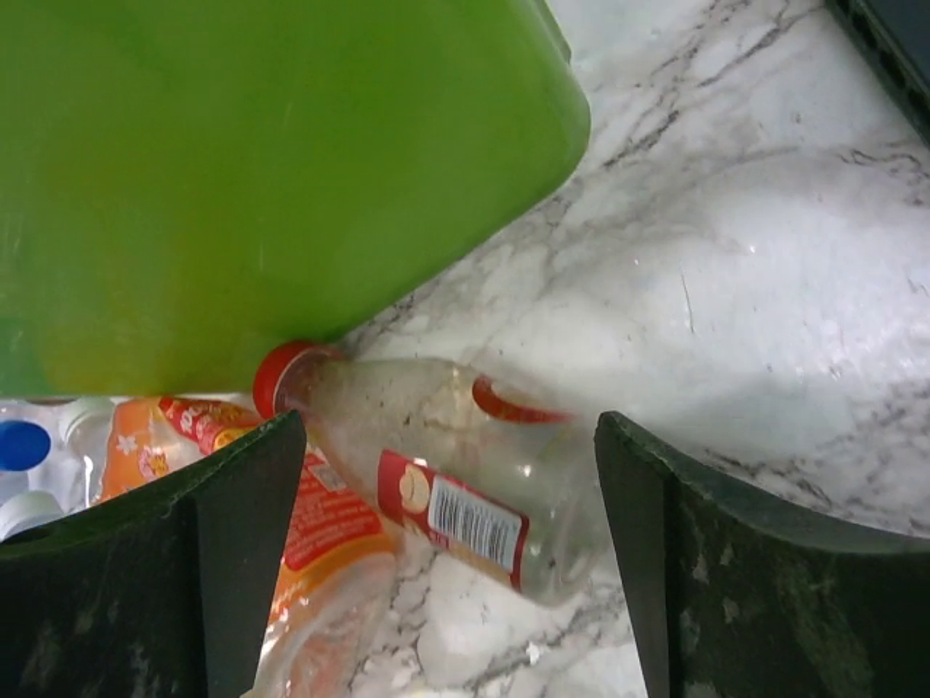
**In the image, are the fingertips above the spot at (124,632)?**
Yes.

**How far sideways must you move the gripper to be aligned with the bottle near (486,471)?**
Right: 0.011m.

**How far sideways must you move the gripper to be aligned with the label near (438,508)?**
Left: 0.004m.

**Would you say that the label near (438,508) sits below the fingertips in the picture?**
Yes.

